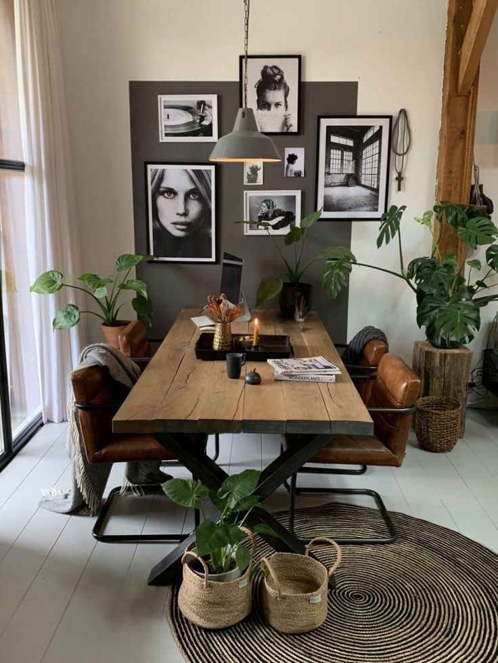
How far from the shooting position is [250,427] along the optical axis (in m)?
2.28

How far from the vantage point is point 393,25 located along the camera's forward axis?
13.4 feet

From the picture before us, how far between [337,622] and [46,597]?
1136 mm

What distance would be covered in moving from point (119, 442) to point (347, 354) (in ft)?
4.83

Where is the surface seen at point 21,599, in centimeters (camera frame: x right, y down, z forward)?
(-89, 105, 244)

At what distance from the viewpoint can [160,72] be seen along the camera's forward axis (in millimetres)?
4184

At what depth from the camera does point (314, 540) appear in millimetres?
2406

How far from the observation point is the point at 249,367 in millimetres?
2938

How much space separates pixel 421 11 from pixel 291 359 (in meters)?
2.64

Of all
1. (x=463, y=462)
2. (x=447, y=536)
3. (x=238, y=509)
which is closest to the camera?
(x=238, y=509)

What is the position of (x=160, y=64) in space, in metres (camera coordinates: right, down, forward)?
(-0.59, -1.79, 4.18)

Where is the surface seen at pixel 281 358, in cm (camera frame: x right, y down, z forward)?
(16, 13, 304)

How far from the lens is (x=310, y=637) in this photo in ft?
7.42

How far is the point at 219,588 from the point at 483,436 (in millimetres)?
2574

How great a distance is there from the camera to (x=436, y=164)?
4250 mm

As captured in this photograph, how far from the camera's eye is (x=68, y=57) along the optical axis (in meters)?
4.17

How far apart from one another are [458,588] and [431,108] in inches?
120

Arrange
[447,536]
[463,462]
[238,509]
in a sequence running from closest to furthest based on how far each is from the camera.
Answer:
[238,509] < [447,536] < [463,462]

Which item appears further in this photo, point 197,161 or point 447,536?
point 197,161

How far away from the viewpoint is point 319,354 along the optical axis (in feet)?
10.4

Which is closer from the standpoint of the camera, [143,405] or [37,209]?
[143,405]

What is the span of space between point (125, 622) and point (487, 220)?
2.87m

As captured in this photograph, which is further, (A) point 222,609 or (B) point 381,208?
(B) point 381,208
